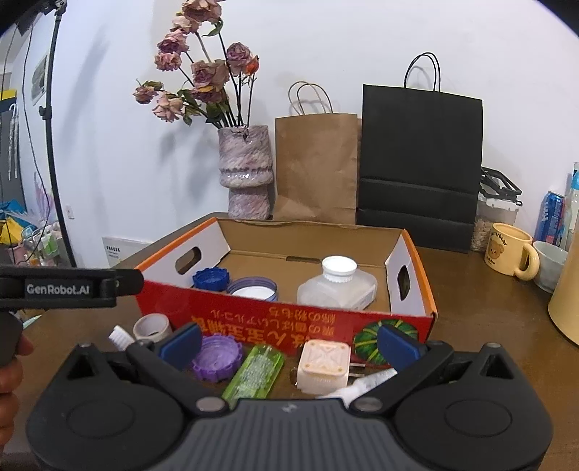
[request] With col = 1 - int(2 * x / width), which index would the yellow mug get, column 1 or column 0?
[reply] column 0
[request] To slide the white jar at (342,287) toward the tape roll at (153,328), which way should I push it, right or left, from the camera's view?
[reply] left
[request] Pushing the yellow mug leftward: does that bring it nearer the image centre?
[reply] yes
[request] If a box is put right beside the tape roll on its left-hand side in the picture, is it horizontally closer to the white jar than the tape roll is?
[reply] no
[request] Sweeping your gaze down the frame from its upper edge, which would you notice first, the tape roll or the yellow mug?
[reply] the yellow mug
